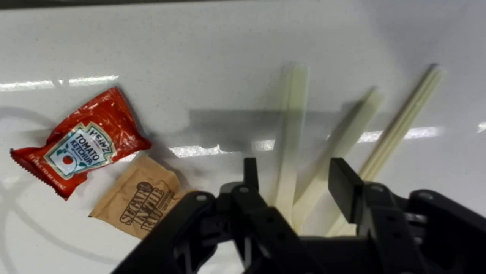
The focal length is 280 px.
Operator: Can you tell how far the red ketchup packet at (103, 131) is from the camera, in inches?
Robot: 6.0 in
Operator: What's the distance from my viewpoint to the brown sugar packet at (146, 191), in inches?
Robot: 6.7 in
